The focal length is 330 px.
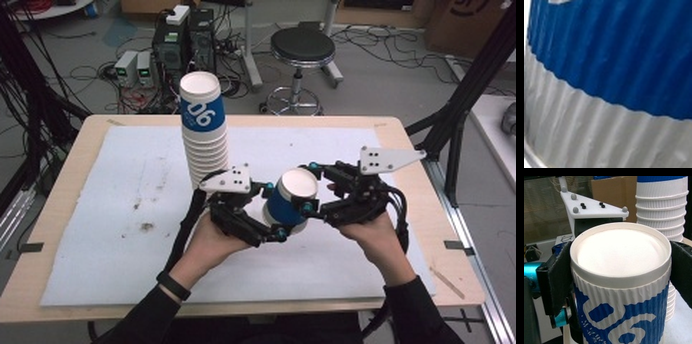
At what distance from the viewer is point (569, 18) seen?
60 mm

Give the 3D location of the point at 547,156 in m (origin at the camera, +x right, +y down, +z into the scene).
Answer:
(-0.013, 0.015, 0.073)

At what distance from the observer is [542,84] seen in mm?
70

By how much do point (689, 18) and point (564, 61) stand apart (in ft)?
0.082

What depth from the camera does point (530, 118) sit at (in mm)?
77

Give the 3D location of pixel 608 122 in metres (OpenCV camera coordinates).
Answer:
(0.000, 0.007, 0.062)

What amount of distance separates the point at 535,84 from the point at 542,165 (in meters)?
0.017

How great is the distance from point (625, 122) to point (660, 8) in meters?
0.022

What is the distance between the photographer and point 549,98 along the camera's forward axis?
6.9 centimetres

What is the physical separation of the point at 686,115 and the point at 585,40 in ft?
0.073

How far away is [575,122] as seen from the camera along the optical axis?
0.066 meters

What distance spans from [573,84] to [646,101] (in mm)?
15

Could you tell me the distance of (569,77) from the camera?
6.4 centimetres

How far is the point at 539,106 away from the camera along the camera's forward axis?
7.2 cm

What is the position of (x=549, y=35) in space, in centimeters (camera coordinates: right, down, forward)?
(-1.2, -1.0, 6.5)

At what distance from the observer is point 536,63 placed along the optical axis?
0.071 m

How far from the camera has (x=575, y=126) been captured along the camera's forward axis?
66mm
